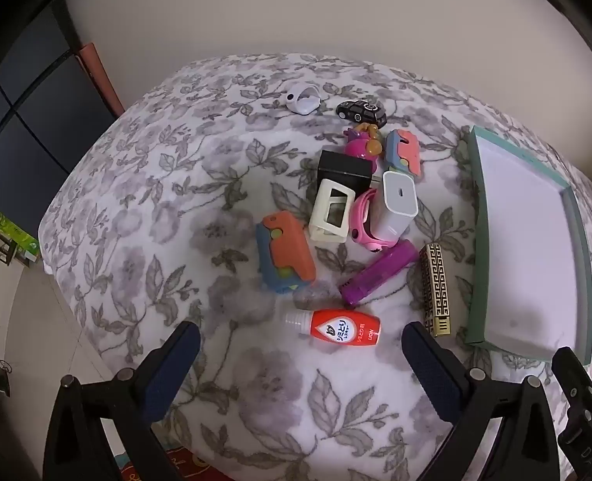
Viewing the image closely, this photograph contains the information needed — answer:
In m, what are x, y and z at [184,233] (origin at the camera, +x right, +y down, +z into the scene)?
(-0.122, -0.009, 0.243)

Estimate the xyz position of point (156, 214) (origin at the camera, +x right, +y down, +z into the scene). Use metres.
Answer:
(-0.175, -0.036, 0.263)

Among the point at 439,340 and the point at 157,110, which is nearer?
the point at 439,340

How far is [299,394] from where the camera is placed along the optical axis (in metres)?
0.160

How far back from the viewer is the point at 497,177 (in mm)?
229

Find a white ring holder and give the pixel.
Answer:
(302, 99)

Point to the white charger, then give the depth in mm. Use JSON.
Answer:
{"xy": [398, 202], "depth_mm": 162}

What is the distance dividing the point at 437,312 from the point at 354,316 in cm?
6.9

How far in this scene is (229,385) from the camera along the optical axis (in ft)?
0.550

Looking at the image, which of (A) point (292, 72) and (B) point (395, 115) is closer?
(B) point (395, 115)

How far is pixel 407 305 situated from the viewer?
0.182 meters

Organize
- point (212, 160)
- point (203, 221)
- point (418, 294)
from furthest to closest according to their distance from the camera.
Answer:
1. point (212, 160)
2. point (203, 221)
3. point (418, 294)

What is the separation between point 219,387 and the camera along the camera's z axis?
0.167 metres

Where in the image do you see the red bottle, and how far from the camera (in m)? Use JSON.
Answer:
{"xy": [341, 330], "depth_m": 0.163}

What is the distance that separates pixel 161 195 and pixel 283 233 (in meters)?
0.189

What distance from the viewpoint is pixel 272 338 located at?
0.604 ft

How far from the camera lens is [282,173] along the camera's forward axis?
10.38 inches

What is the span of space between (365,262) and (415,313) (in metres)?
0.064

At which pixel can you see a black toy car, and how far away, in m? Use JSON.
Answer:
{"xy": [361, 111], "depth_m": 0.276}

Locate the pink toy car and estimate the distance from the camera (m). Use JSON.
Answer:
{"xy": [365, 225], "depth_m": 0.195}

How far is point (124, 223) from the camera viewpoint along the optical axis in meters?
0.267

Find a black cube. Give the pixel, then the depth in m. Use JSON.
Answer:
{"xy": [343, 169], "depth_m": 0.208}

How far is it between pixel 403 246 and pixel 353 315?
0.079m
